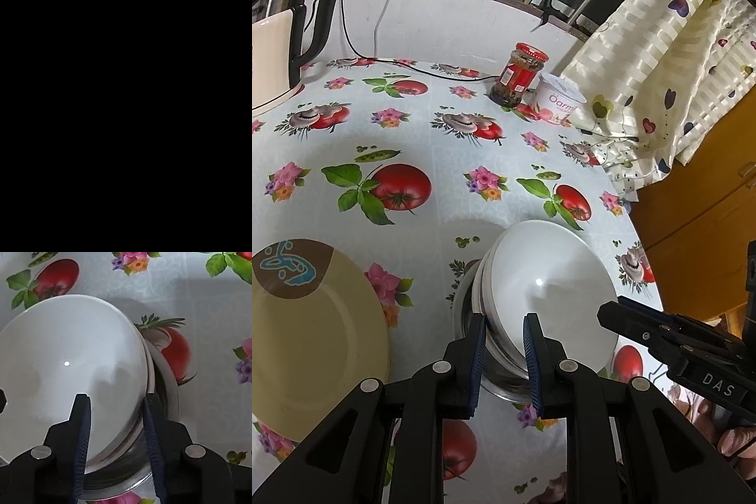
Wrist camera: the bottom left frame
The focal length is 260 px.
- distance camera to the surface at <141, 467>: 6.2 inches
- depth at the top white bowl seen at <63, 368>: 7.1 inches
- the surface at <127, 284> distance to camera: 10.0 inches
- the surface at <179, 468> range from camera: 3.1 inches
- the surface at <92, 350> camera depth: 6.6 inches
- the surface at <235, 476> depth from viewpoint: 2.9 inches
